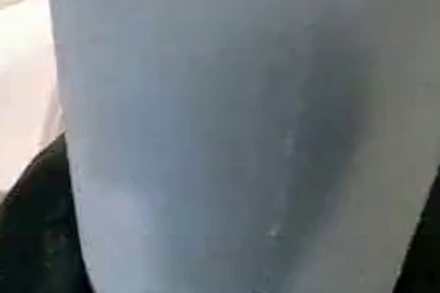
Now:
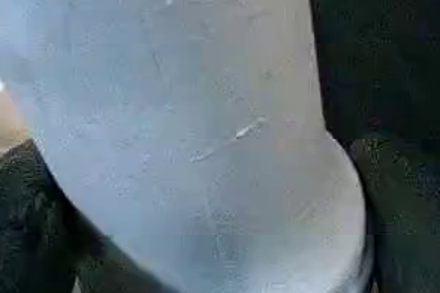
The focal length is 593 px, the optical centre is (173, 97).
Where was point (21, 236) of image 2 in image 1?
on the gripper
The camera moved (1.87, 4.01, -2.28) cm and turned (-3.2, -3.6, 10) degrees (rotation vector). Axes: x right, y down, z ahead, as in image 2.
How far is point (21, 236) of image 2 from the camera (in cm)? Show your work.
Match in image 1: it moves with the camera, so can't triangulate
Depth: about 7.5 cm
